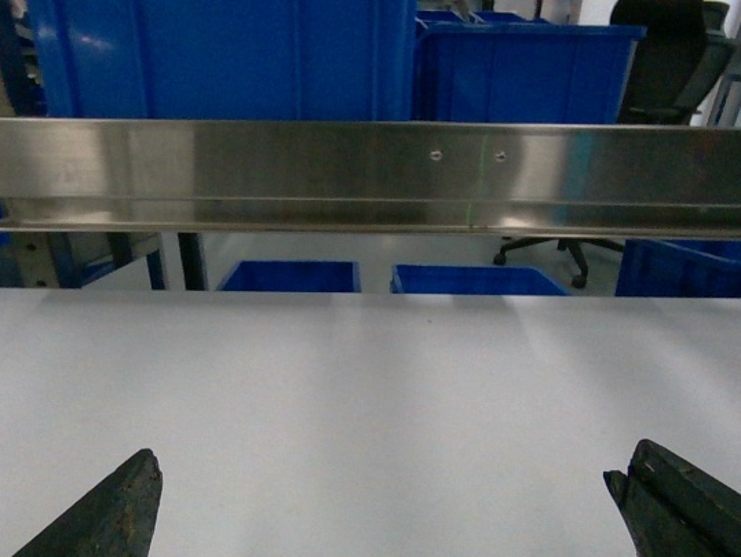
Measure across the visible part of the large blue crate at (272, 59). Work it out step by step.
Real size ≈ 31.3 cm
Opposite edges: (40, 59), (411, 59)
Size in the image = 411 - 40 = 371 px
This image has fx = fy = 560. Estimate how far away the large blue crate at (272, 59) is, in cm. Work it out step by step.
Depth = focal length · real size / size in the image = 560 · 31.3 / 371 = 47.2 cm
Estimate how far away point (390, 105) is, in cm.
47.9
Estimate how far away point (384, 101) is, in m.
0.48
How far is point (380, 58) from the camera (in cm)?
46.1
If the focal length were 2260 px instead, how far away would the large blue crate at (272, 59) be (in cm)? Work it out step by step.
Depth = focal length · real size / size in the image = 2260 · 31.3 / 371 = 190.7 cm
